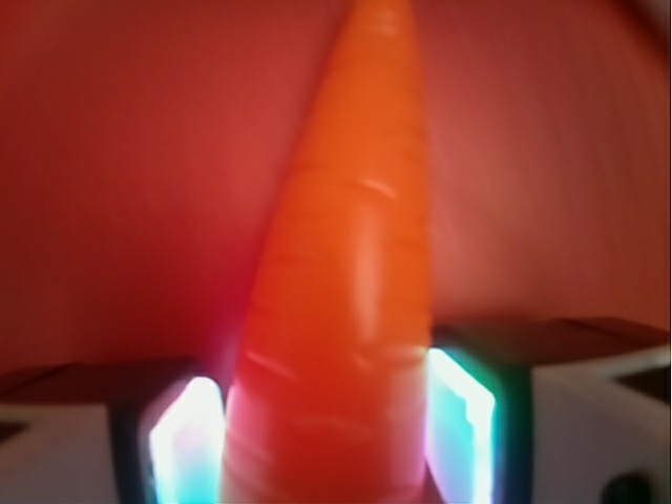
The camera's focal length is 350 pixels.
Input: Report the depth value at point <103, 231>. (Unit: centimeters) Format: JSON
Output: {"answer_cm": 7.3}
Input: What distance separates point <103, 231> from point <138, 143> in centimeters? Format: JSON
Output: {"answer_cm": 2.1}
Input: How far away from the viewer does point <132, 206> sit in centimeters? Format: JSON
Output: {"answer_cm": 7.4}
